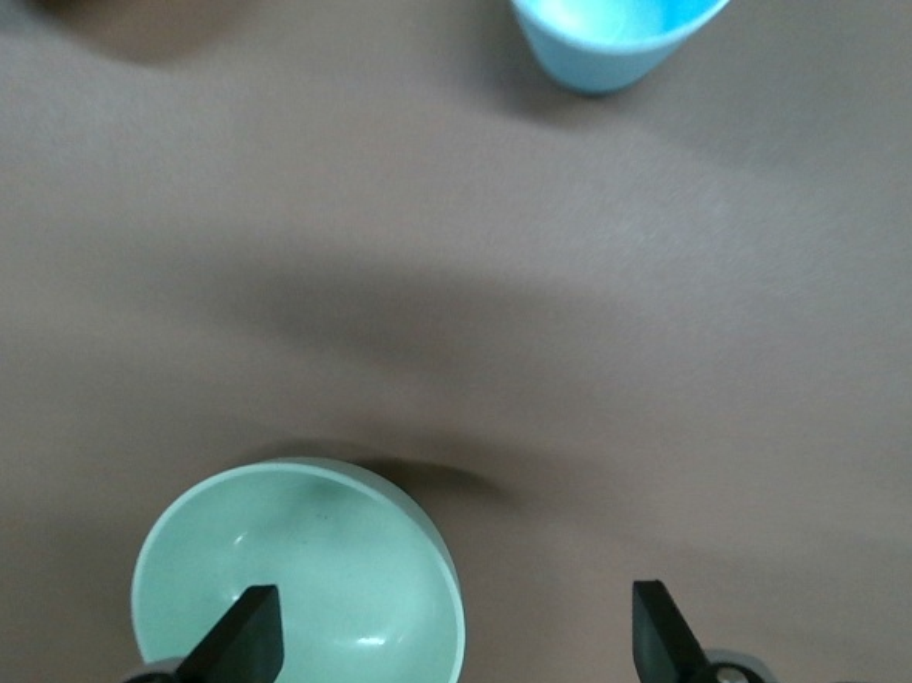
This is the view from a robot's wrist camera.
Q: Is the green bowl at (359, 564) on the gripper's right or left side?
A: That's left.
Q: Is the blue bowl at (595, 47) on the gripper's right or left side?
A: That's right.
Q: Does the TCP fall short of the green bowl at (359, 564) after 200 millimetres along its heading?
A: nope
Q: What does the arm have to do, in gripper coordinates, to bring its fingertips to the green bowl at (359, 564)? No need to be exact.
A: You'd move 5 centimetres to the left, 4 centimetres down and 11 centimetres forward.
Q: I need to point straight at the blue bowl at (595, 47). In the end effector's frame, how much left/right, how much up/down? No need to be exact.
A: The alignment correction needed for the blue bowl at (595, 47) in the gripper's own frame is 4 centimetres to the right and 15 centimetres up.
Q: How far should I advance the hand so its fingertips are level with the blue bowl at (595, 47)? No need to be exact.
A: Close to 2 centimetres.
